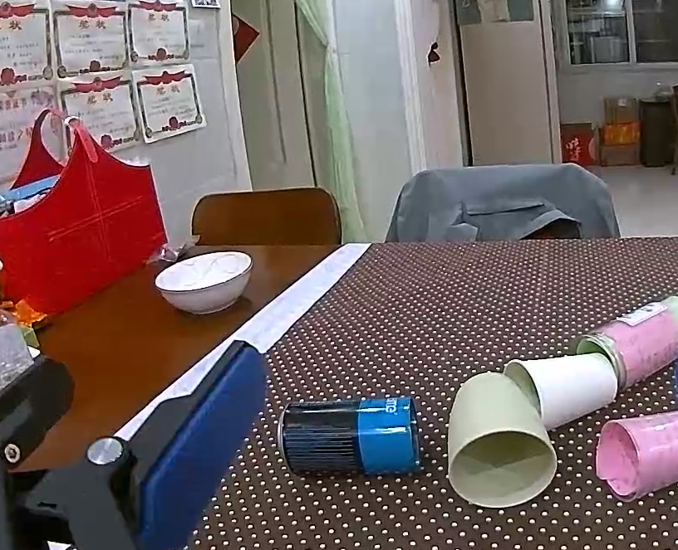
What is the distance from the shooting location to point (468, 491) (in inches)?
14.06

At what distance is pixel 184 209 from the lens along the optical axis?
1538 mm

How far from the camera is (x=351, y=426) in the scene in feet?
1.305

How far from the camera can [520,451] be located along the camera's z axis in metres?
0.363

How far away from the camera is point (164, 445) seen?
0.086 meters

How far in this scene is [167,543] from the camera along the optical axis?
0.260 ft

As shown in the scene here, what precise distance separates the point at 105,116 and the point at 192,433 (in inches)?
52.89

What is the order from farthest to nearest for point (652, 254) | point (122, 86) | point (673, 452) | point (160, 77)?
point (160, 77), point (122, 86), point (652, 254), point (673, 452)

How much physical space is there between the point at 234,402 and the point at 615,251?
79.1 centimetres

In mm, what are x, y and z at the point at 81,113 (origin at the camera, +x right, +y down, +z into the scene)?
(-675, -368, 1140)

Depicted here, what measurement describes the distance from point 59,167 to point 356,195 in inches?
69.07

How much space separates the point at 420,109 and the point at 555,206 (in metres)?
1.640

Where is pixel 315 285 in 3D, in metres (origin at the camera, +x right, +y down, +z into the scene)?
(-0.039, 0.018, 0.843)

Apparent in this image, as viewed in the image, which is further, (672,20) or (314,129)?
(672,20)

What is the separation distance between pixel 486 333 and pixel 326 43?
6.933ft

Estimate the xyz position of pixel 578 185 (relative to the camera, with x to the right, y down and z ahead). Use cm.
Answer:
(51.6, -19.0, 101.1)

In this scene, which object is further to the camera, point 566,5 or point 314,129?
point 566,5

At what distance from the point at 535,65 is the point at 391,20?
1.741 m

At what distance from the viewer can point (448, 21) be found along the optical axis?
335.9 cm

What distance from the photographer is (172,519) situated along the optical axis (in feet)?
0.268

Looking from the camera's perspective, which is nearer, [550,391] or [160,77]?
[550,391]

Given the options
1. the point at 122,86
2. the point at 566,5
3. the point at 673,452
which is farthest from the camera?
the point at 566,5

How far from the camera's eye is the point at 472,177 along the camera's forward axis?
3.728ft
